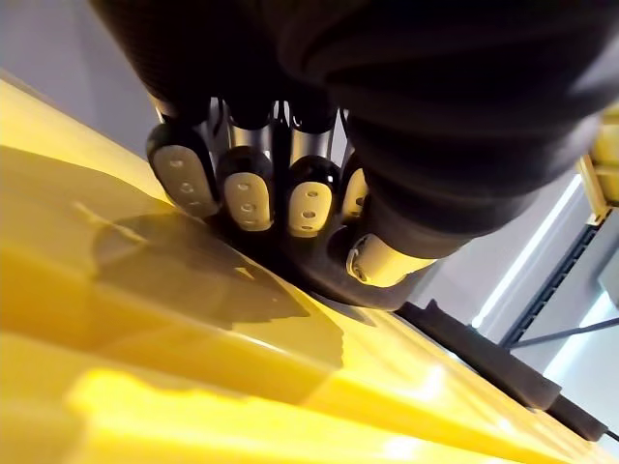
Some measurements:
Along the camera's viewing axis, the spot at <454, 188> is 6.3 cm out.
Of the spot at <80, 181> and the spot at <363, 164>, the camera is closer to the spot at <363, 164>.
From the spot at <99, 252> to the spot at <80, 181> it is 6.4 cm.
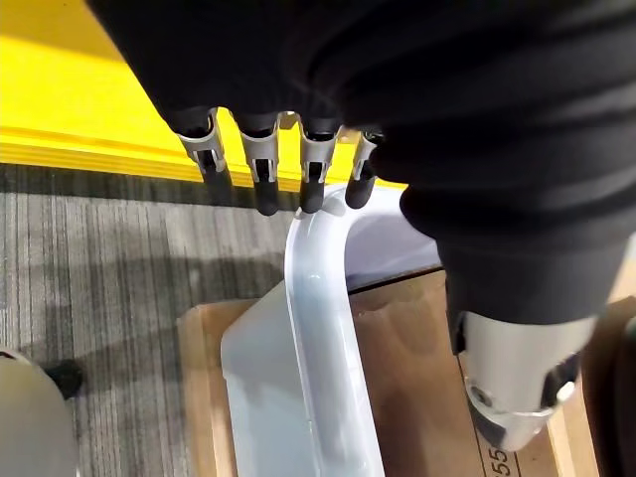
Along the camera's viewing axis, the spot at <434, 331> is 18.1 cm out.
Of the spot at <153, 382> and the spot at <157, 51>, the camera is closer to the spot at <157, 51>.
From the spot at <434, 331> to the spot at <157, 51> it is 18.0 cm.
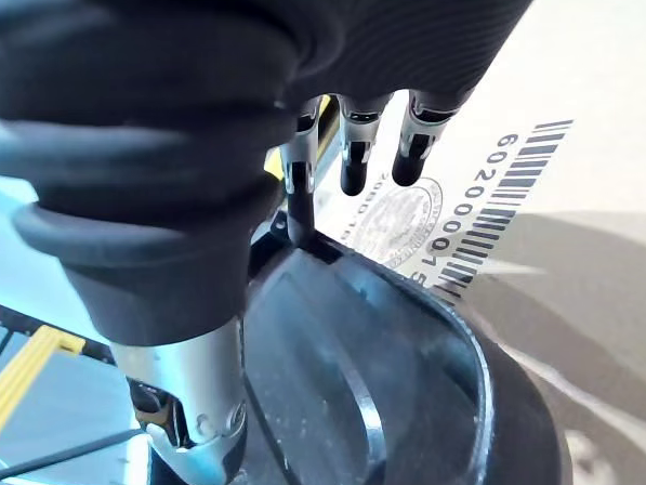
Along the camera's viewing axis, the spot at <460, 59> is 7.4 cm out.
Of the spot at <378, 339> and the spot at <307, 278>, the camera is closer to the spot at <378, 339>.
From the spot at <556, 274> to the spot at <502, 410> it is 5.8 cm.
